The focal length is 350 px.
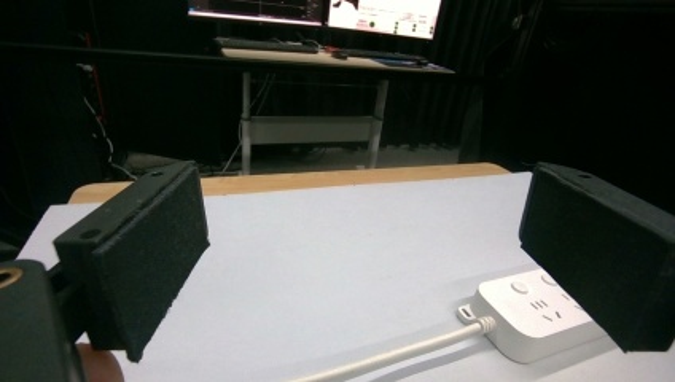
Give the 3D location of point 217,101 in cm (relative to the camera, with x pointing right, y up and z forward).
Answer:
(-69.5, 52.2, 199.0)

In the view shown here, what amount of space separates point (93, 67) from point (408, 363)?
2.22m

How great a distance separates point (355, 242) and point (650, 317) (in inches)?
14.30

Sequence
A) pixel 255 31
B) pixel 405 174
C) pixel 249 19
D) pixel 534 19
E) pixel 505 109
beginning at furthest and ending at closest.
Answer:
pixel 255 31 → pixel 249 19 → pixel 505 109 → pixel 534 19 → pixel 405 174

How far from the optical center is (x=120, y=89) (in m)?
1.94

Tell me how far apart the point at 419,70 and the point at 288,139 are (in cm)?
91.4

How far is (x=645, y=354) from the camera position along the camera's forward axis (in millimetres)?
308

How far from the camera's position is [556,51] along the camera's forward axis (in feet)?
4.22

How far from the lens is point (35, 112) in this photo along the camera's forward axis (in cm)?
126.7

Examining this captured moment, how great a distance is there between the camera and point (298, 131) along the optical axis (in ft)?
6.85

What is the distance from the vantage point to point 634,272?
6.6cm

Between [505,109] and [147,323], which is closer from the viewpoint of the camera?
[147,323]

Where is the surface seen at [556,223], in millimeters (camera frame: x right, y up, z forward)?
(53, -8, 83)

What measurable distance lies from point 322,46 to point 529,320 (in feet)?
5.80

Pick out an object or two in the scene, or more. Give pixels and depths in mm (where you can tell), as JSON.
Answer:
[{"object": "cord", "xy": [382, 358]}, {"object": "strip", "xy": [529, 314], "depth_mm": 298}]

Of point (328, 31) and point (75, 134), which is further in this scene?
point (328, 31)

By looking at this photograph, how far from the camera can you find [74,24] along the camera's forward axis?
68.80 inches

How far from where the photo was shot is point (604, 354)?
0.30 metres
